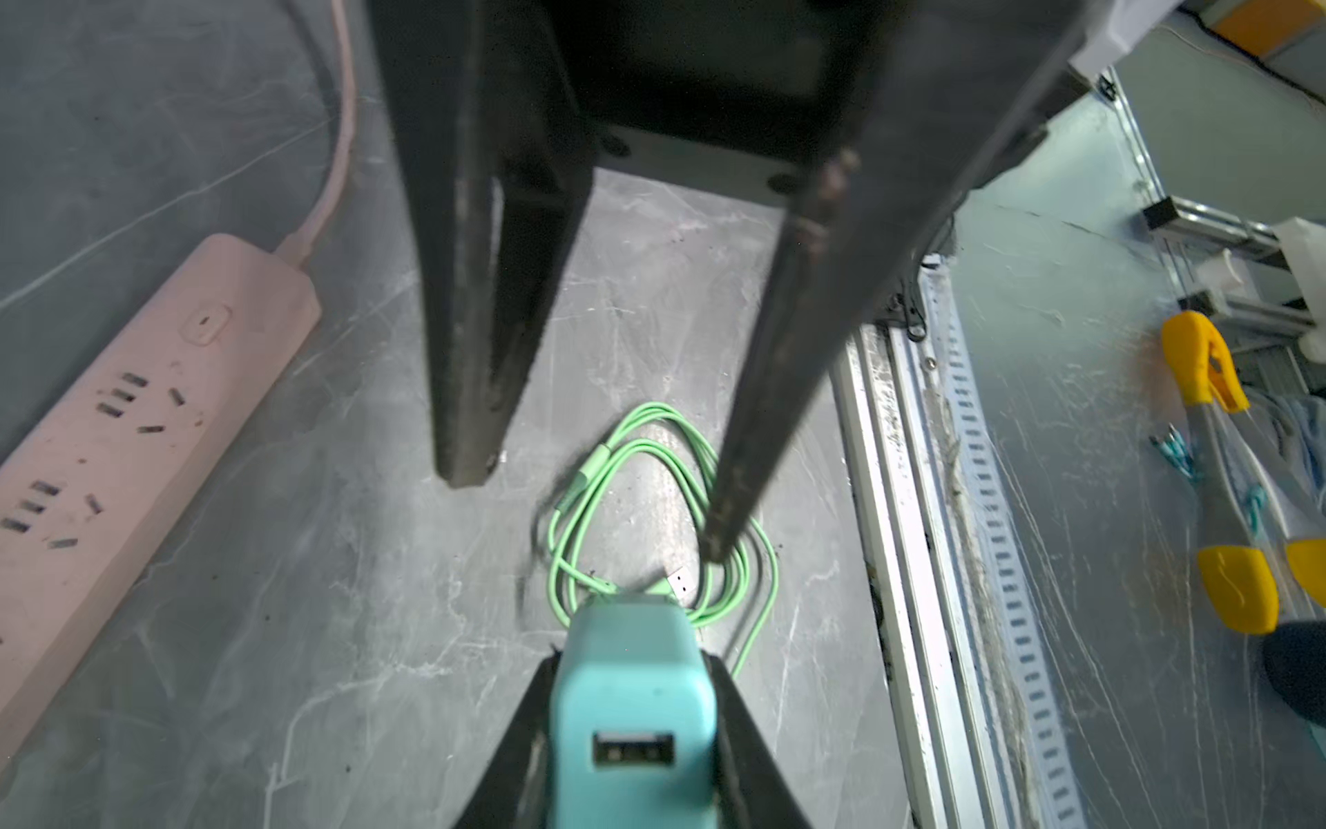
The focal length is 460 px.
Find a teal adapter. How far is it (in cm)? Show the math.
Position in the image: (632, 720)
Endpoints: (550, 711), (716, 711)
Apparent size = 716 − 550 = 166 px
True size ≈ 2.5 cm
Depth = focal length × true size / apparent size = 460 × 2.5 / 166 = 6.9 cm
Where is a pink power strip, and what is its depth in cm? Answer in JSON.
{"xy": [103, 476], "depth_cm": 16.7}
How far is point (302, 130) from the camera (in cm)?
24.6
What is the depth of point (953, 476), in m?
0.340
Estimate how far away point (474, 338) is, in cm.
7.2
